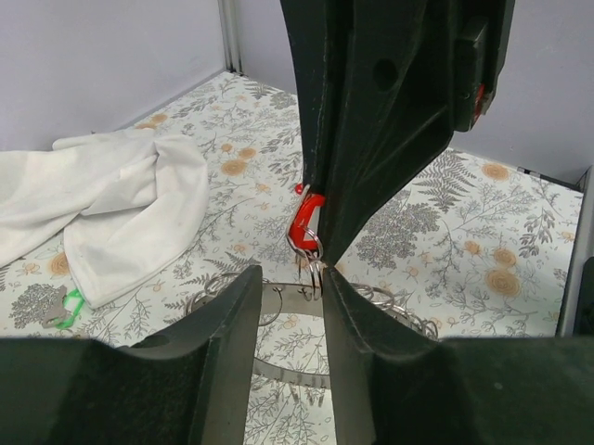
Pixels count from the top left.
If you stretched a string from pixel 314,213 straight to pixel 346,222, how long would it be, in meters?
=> 0.015 m
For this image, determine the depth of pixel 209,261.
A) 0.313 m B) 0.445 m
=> B
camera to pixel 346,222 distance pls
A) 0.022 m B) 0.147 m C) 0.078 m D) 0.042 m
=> B
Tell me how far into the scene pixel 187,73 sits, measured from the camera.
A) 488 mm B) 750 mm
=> B
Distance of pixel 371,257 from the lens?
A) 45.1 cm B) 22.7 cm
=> A
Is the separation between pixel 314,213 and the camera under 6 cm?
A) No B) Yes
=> A
